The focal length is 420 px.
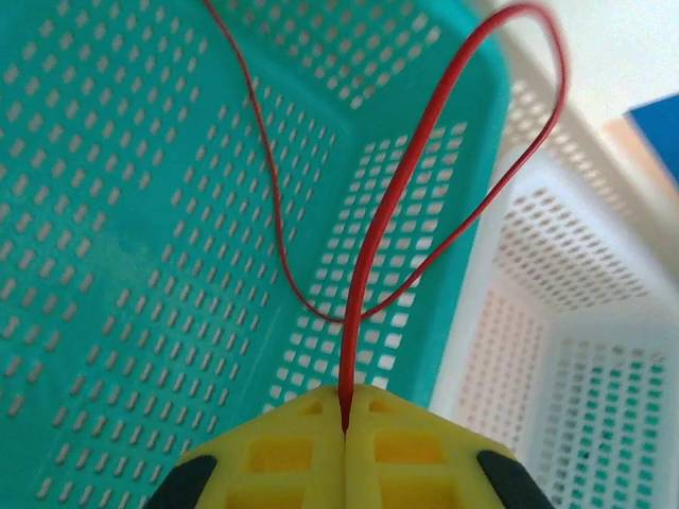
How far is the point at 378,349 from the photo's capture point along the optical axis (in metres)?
0.202

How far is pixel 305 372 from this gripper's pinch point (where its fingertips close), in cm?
13.9

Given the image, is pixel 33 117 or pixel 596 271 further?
pixel 596 271

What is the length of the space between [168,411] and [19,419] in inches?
2.51

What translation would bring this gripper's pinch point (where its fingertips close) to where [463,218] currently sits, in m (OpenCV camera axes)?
(0.060, -0.052, 0.115)

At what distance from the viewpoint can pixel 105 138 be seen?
0.213 metres

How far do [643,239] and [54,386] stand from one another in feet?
1.444

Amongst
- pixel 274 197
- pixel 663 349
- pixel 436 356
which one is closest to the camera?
pixel 436 356

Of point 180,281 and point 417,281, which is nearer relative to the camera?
point 417,281

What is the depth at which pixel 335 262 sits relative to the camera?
0.254 metres

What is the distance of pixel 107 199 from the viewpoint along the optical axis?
0.211 meters

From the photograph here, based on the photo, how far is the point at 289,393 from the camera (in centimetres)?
22.7

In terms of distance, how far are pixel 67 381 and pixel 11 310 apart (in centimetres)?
4.1

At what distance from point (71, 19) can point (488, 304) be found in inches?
13.56

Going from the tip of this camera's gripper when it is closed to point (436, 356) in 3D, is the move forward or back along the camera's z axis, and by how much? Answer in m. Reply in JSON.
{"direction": "forward", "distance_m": 0.094}

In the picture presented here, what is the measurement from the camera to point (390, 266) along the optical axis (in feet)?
0.731

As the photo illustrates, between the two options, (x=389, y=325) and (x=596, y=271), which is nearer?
(x=389, y=325)

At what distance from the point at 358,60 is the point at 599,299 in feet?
0.956

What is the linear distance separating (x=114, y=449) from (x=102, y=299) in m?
0.074

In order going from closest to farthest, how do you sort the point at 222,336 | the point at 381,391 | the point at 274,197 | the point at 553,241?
the point at 381,391, the point at 222,336, the point at 274,197, the point at 553,241

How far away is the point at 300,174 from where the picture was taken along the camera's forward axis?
0.272 meters

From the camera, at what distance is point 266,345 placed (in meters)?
0.250

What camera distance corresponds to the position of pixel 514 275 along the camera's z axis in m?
0.360

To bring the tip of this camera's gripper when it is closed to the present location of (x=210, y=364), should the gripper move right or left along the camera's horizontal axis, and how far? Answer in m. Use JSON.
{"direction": "left", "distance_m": 0.074}

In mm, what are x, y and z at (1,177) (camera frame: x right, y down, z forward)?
(-155, -35, 190)

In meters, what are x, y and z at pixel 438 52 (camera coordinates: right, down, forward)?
(0.055, -0.113, 0.232)

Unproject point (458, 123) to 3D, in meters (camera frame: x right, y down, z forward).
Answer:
(0.067, -0.074, 0.236)
